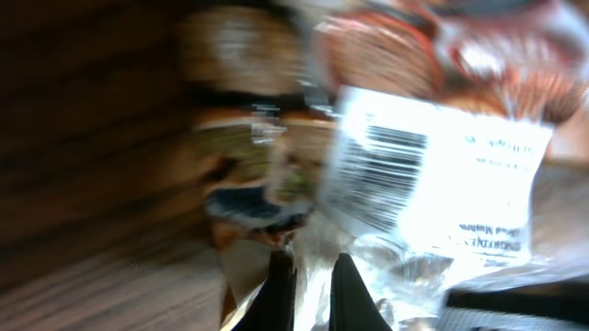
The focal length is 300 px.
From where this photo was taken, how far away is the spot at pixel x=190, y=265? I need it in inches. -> 3.0in
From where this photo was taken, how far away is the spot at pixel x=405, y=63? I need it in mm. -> 64mm
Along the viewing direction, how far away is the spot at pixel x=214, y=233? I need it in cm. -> 7.1cm
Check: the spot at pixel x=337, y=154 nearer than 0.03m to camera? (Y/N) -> N
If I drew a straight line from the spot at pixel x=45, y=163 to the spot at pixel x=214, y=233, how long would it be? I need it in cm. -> 3.6cm
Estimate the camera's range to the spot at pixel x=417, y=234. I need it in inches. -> 3.7in
